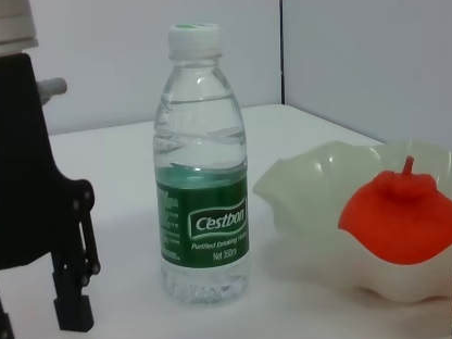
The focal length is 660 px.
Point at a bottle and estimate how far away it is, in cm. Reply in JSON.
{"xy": [201, 173], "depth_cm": 40.0}
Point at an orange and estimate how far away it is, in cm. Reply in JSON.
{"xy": [399, 213], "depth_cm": 43.0}
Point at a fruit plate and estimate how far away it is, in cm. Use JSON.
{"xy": [318, 183], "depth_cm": 54.0}
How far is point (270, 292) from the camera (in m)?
0.441
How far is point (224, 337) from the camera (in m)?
0.393
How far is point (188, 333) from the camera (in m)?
0.397
